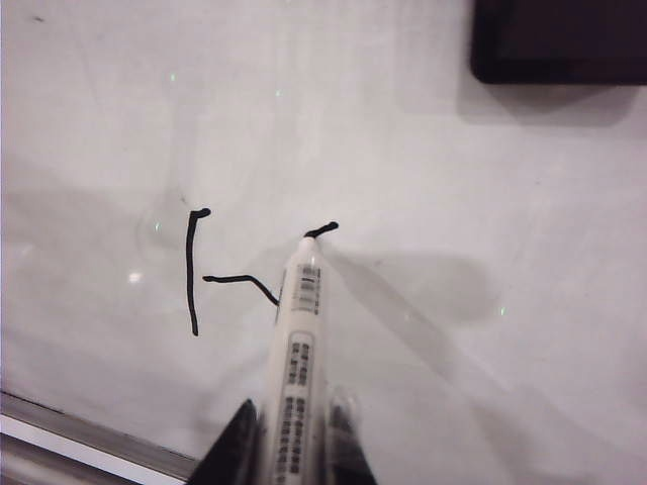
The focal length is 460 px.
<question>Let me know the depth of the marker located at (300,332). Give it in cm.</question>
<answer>12.5cm</answer>
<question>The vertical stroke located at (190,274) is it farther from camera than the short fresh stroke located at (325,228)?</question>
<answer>Yes</answer>
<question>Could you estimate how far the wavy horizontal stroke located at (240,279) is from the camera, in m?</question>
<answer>0.194m</answer>
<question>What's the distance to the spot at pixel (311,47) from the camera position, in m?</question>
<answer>0.149m</answer>
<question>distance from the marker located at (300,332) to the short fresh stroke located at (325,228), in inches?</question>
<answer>2.3in</answer>
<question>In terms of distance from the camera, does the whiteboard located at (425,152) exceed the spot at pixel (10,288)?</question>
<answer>No</answer>
